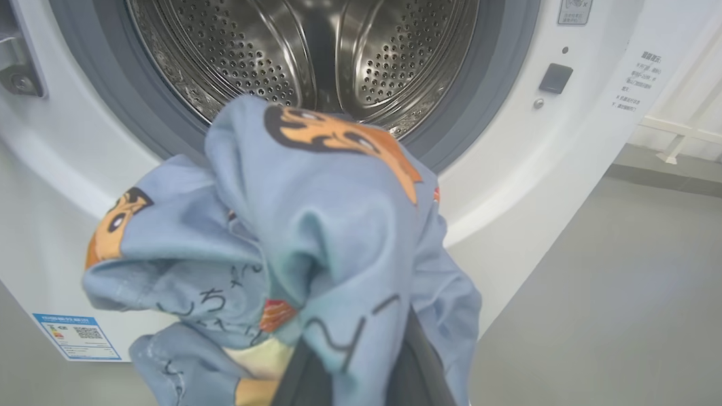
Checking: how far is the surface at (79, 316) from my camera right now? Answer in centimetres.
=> It's roughly 36.8 cm from the lens.
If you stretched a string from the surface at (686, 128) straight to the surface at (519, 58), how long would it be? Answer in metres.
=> Just about 1.526 m.
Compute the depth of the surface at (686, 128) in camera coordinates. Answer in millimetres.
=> It's roughly 1218 mm from the lens.
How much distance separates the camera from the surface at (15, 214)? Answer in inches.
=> Close to 10.8 in.
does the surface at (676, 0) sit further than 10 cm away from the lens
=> Yes
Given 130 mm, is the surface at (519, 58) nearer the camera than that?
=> No
